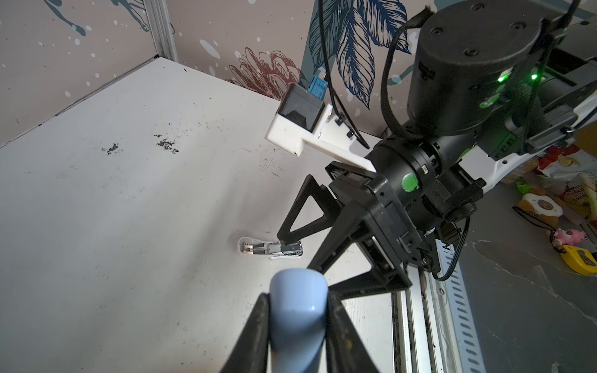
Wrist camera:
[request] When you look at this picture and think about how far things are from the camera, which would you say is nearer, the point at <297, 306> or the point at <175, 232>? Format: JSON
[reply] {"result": "point at <297, 306>"}
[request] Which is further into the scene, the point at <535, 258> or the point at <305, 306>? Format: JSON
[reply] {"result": "point at <535, 258>"}
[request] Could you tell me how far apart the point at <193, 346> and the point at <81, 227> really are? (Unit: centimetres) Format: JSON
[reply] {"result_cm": 23.6}
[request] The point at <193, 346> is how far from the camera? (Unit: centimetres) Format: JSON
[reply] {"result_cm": 26.1}
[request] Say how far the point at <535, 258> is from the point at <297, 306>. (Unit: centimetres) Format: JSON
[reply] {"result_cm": 65.8}
